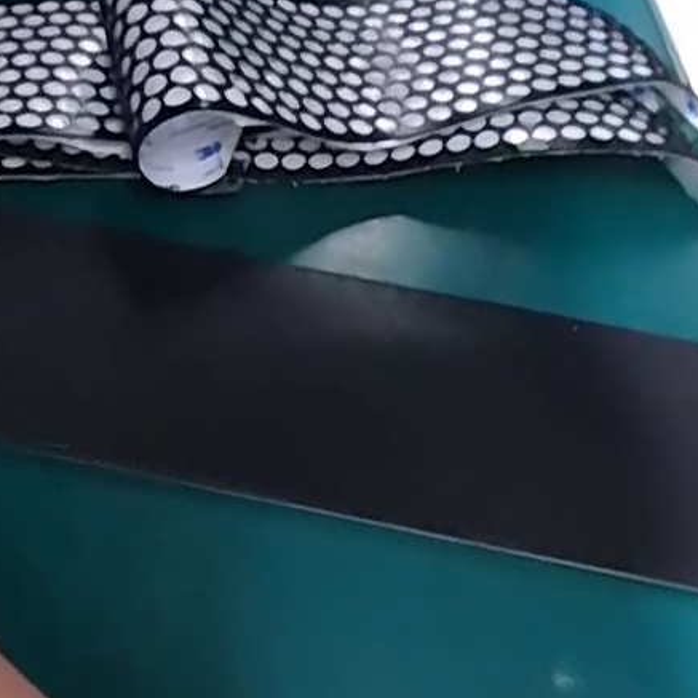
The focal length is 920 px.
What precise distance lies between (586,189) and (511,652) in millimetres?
199

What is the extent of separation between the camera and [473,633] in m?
0.284

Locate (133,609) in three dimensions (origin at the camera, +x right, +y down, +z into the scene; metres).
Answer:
(-0.072, 0.087, 0.302)

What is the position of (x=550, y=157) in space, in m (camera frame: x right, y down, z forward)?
(0.083, -0.079, 0.383)

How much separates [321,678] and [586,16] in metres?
0.316

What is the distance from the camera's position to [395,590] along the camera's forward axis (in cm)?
29.1

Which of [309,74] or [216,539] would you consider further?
[309,74]

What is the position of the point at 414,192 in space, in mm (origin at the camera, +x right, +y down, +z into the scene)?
(27, -65, 388)

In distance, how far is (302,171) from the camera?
39.1 cm

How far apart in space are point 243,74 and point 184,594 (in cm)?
19.9

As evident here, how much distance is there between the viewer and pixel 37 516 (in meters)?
0.309

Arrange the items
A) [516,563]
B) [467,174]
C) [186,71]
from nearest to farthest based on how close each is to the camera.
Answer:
[516,563] → [186,71] → [467,174]

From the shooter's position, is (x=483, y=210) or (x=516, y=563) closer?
(x=516, y=563)

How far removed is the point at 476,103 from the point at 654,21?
0.150 meters

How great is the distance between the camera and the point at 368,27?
423 mm

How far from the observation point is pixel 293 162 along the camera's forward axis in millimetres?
398

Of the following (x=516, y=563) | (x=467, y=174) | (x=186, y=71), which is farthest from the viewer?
(x=467, y=174)

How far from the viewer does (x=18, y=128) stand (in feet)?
1.206

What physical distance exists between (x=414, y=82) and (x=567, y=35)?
7.6cm

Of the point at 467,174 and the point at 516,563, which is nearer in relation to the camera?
the point at 516,563

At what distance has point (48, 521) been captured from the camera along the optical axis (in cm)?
30.9

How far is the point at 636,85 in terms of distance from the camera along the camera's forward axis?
1.339 feet
